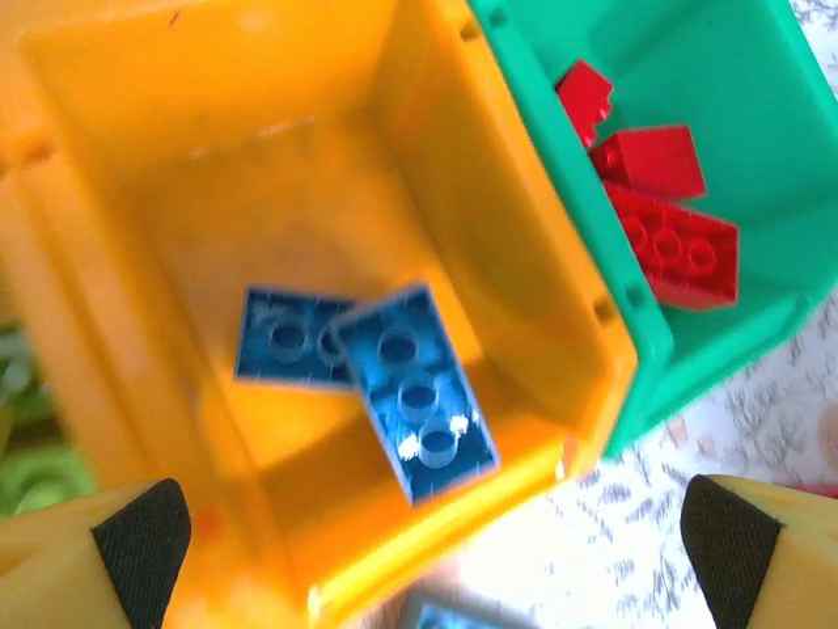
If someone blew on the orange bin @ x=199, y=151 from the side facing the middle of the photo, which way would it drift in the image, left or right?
left
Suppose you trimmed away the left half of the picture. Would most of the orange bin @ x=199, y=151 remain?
no
